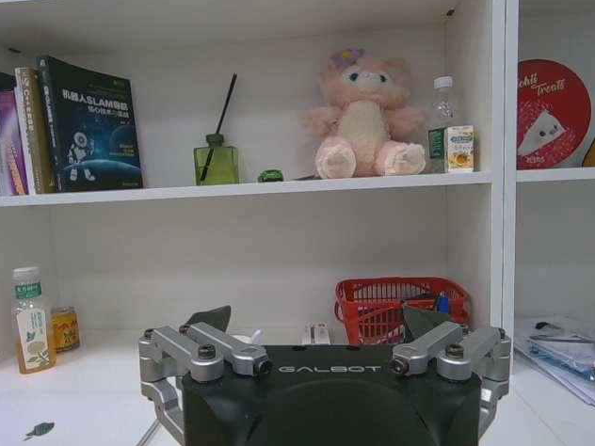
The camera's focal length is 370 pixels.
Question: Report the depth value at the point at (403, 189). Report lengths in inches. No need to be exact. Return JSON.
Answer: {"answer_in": 33}

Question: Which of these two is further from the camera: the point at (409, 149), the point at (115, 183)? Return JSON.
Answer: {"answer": "point at (115, 183)"}

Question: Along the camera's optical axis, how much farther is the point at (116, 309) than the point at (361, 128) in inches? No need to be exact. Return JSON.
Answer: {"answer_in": 9}

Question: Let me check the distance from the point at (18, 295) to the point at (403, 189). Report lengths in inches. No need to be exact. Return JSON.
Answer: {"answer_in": 32}

